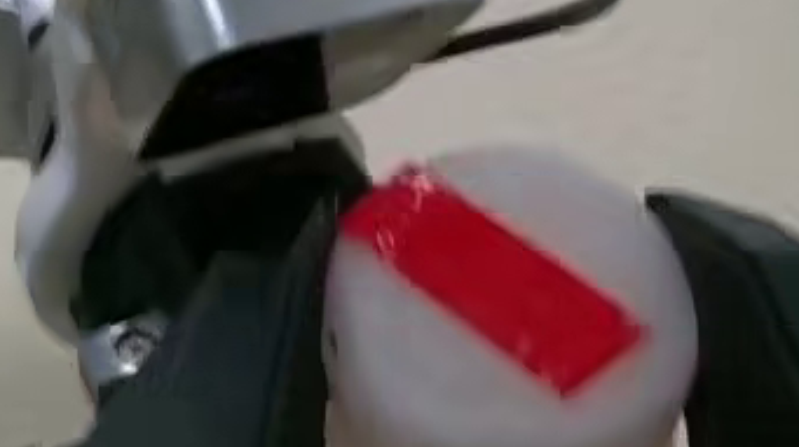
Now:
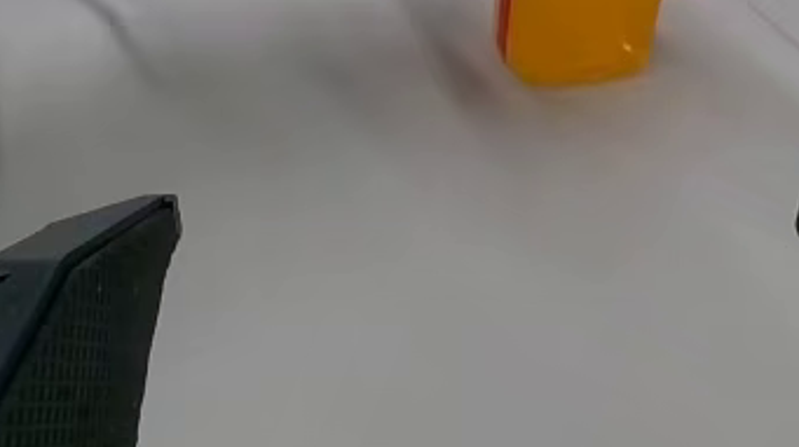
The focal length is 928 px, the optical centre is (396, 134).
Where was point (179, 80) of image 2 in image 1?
hidden
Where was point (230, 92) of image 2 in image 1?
hidden
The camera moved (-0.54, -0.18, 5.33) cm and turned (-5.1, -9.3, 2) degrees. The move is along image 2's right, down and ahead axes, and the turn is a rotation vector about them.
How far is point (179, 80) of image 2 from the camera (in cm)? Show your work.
Same point in image 1: hidden, so can't triangulate
Depth ≈ 35.0 cm
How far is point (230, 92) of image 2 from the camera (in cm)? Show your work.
Same point in image 1: hidden, so can't triangulate
Depth ≈ 34.5 cm
